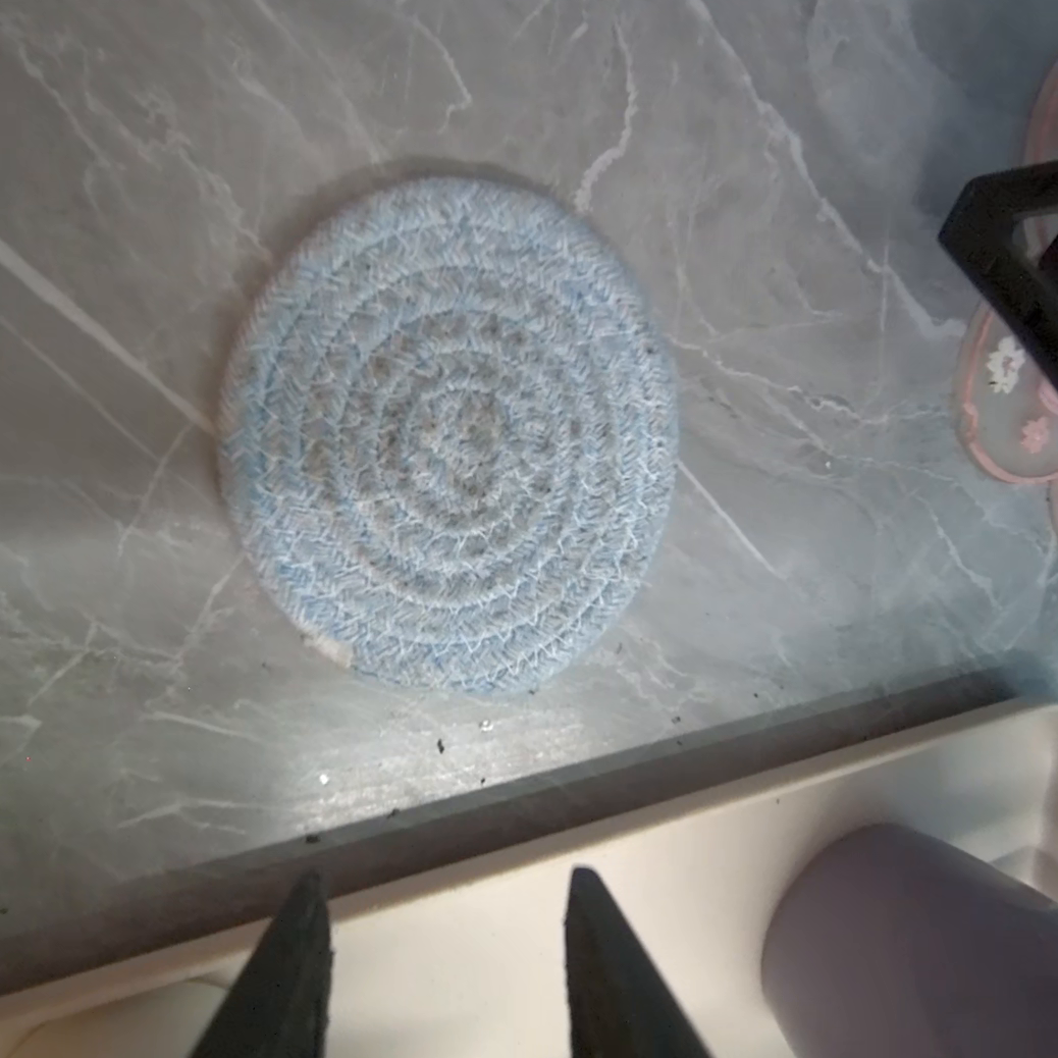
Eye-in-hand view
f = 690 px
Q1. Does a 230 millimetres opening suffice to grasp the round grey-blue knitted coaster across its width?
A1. Yes

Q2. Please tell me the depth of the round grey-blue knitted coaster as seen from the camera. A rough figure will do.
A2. Around 146 millimetres

